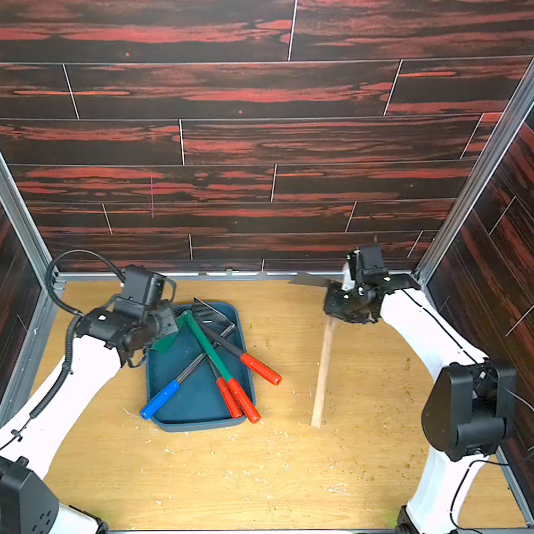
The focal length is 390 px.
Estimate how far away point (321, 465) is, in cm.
86.8
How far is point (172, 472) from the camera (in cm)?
86.0
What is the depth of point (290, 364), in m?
1.032
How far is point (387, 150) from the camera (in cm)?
93.1
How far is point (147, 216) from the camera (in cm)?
107.6
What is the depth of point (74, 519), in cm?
58.5
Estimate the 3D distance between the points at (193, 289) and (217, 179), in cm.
35.5
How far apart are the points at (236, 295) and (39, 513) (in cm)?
84.8
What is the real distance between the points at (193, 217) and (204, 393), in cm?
47.2
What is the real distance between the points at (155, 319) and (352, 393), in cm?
56.1
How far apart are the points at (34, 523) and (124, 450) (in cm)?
45.8
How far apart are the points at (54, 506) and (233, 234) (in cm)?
85.2
